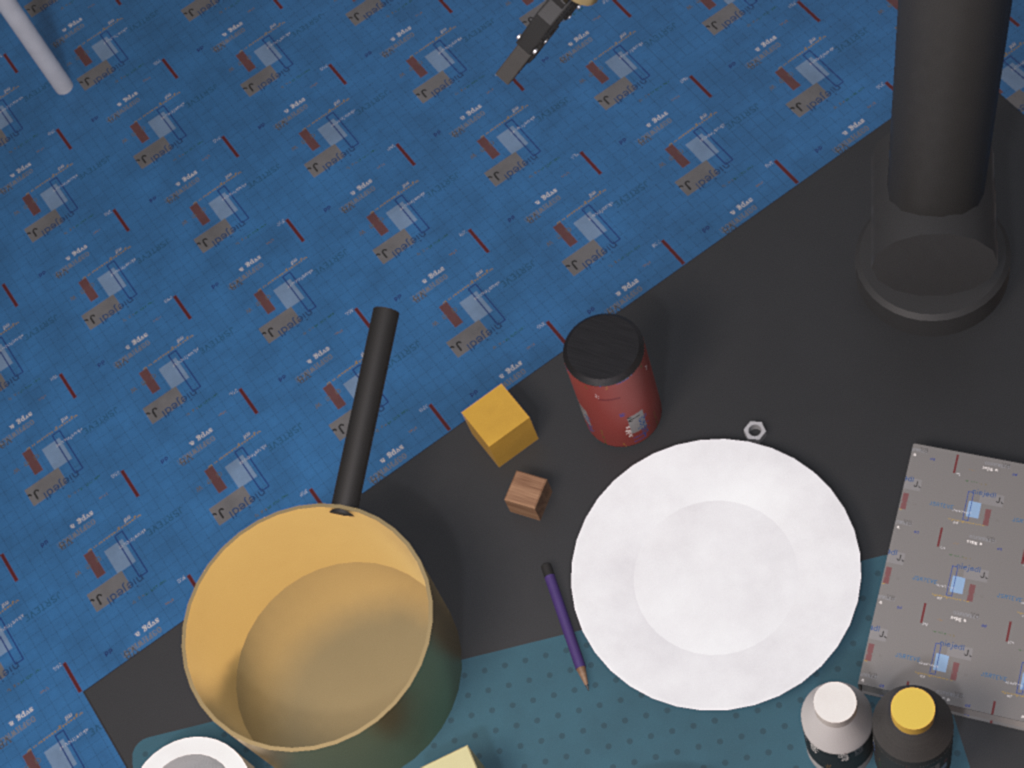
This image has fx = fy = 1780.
- Am I right that the bottle near (x=838, y=726) is closer to the camera than point (x=387, y=623), or not?
- yes
- Out of the pen near (x=565, y=622) and point (x=360, y=299), which is closer in?
- the pen near (x=565, y=622)
- Give me the depth of the block near (x=500, y=425). No need to be exact. Spell it out.
- one hundred fifty centimetres
- Let me check the distance from the bottle near (x=838, y=726) to the pen near (x=565, y=622). No need to be exact. Spell it out.
- twenty-six centimetres
- quick q: point (x=149, y=635) under 100 centimetres from the cam?
- no
- How far into the scene is point (x=274, y=147), counting from the camera? No need to be exact. Spell it out.
- two hundred fifty-four centimetres
